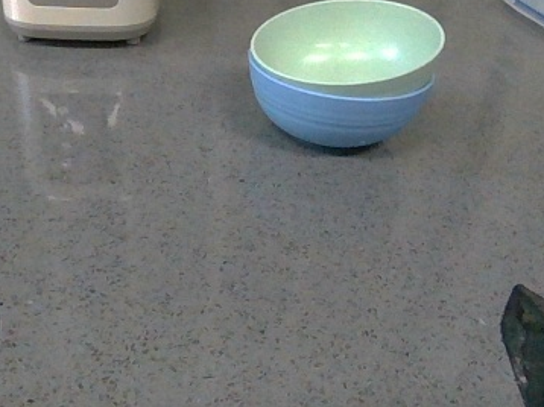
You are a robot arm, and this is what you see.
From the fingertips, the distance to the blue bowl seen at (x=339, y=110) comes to 31.5 cm.
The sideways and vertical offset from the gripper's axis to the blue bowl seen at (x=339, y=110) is 9.1 cm to the right and 9.0 cm down.
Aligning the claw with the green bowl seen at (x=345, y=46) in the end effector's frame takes 11.9 cm to the right and 8.2 cm down.
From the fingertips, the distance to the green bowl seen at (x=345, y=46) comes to 42.3 cm.
